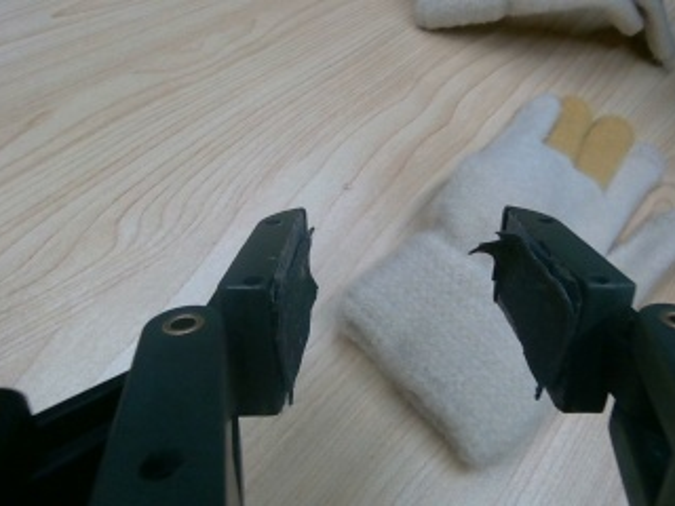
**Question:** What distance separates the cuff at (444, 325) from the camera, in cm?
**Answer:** About 15.8cm.

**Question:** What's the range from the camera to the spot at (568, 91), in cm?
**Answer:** Approximately 26.2cm.

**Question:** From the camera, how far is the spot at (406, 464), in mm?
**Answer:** The camera is 145mm from the spot at (406, 464).

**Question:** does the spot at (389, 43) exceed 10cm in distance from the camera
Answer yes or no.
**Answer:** yes

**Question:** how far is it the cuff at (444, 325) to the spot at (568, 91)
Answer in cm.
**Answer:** roughly 18.9cm

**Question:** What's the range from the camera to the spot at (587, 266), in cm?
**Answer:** Around 7.8cm.

